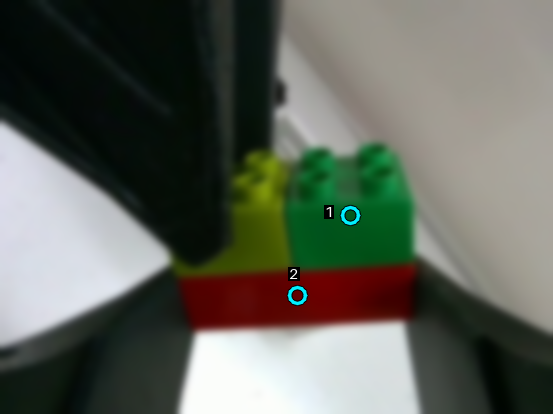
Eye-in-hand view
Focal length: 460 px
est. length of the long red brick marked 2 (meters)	0.063
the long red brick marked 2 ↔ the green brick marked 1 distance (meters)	0.028
